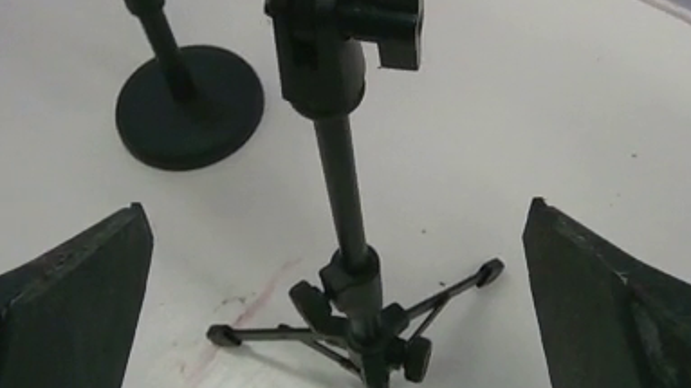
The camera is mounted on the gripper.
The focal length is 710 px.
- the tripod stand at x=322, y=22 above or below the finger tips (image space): above
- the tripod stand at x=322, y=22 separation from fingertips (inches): 2
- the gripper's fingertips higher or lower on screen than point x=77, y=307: higher
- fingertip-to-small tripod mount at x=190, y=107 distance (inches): 15
